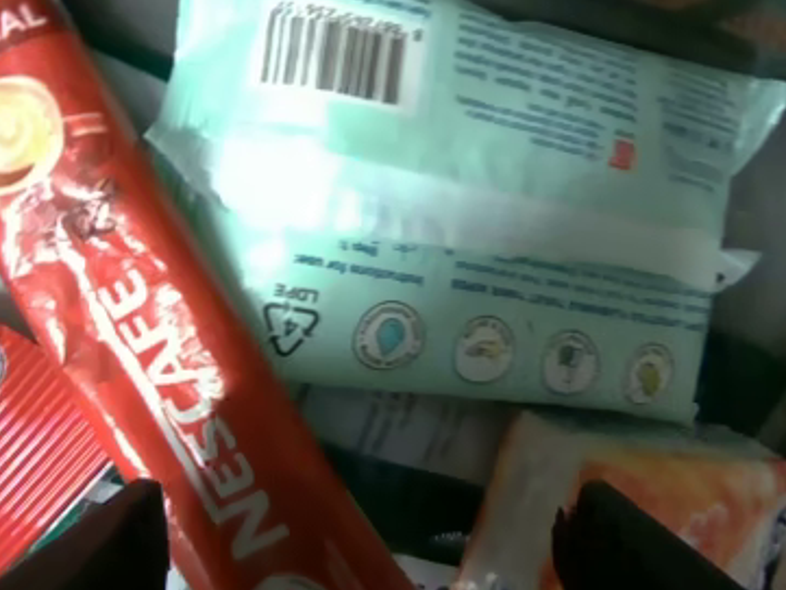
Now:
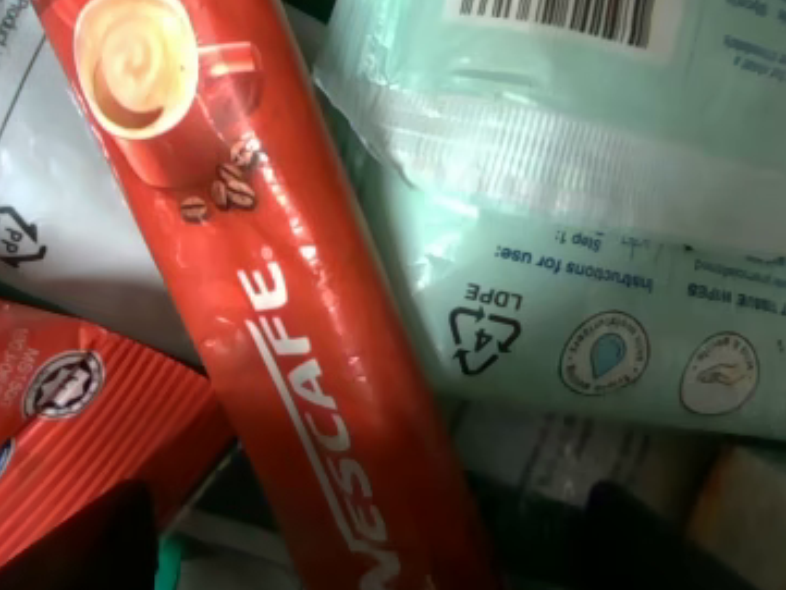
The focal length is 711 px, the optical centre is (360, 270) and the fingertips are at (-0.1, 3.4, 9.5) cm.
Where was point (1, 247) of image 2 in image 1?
out of view
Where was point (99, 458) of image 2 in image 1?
[3, 429]
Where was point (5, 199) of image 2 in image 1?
out of view
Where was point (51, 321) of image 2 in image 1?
out of view
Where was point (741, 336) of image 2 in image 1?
[497, 318]
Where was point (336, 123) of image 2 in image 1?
[167, 168]
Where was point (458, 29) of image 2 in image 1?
[259, 93]
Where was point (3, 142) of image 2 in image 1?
out of view
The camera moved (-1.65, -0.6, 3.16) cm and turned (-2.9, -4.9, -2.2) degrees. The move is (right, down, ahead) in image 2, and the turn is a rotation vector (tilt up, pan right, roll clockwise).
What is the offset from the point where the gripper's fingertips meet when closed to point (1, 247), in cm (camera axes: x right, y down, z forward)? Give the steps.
Same point in image 1: out of view, so can't triangulate
Depth ≈ 8.9 cm
Right of the camera = (x − centre x) × depth ÷ focal length = (1 − 360) × 8.9 ÷ 711 = -4.5 cm
Down from the camera = (y − centre y) × depth ÷ focal length = (247 − 270) × 8.9 ÷ 711 = -0.3 cm
Offset = (right, down, depth) − fingertips = (-4.5, -0.3, 8.9) − (-0.1, 3.4, 9.5) = (-4.4, -3.7, -0.6) cm
Between the fingers? no
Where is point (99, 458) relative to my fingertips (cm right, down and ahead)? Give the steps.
Same point in image 1: (3, 429)
Lens distortion: small
Without the rotation = (3, 429) rotated by (2.9, 4.9, 2.2) degrees = (74, 374)
Shift in y = 374 − 458 = -84 px
Pixels from centre = 374 − 270 = 104 px
Depth = (focal length × move down − pixels from centre × move ahead) ÷ shift = (711 × (-0.6) − 104 × 3.16) ÷ (-84) = (-426.6 − 328.64) ÷ (-84) = -755.24 ÷ (-84) = 9.0 cm
Right of the camera = (x − centre x) × depth ÷ focal length = (99 − 360) × 9.0 ÷ 711 = -3.3 cm
Down from the camera = (y − centre y) × depth ÷ focal length = (458 − 270) × 9.0 ÷ 711 = 2.4 cm
Offset = (right, down, depth) − fingertips = (-3.3, 2.4, 9.0) − (-0.1, 3.4, 9.5) = (-3.2, -1.0, -0.5) cm
Between the fingers? maybe
